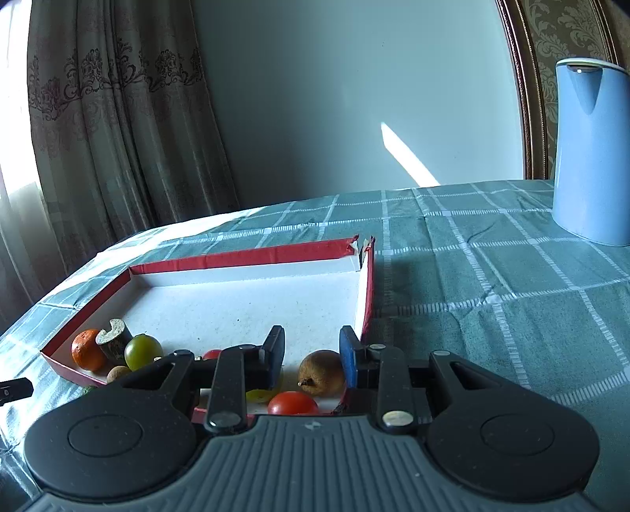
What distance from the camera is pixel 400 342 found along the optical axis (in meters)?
0.196

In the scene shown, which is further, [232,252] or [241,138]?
[241,138]

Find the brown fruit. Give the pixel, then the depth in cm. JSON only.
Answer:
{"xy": [321, 372], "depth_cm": 15.0}

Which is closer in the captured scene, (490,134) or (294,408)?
(294,408)

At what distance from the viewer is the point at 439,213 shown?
38.5 centimetres

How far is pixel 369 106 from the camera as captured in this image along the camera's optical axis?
90.7cm

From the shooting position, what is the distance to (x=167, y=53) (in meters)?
0.910

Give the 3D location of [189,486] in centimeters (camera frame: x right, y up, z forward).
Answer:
(-2.0, -3.7, 3.6)

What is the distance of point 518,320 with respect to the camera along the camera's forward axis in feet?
0.584

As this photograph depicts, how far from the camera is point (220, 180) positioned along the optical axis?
1.289 metres

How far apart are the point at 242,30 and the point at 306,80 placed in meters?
0.409

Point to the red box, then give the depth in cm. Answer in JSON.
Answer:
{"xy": [252, 258], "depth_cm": 31.1}

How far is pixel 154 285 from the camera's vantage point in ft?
1.157

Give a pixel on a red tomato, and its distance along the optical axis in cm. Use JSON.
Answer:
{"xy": [293, 403], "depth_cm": 14.0}

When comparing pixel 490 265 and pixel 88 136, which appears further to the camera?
pixel 88 136

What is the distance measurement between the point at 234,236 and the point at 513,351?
16.60 inches

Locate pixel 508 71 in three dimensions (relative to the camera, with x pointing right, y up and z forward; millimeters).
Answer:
(605, 589, 611)

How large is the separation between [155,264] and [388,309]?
0.289 m

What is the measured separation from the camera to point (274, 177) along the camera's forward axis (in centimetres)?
121.7

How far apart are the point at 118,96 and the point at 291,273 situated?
103.0 centimetres
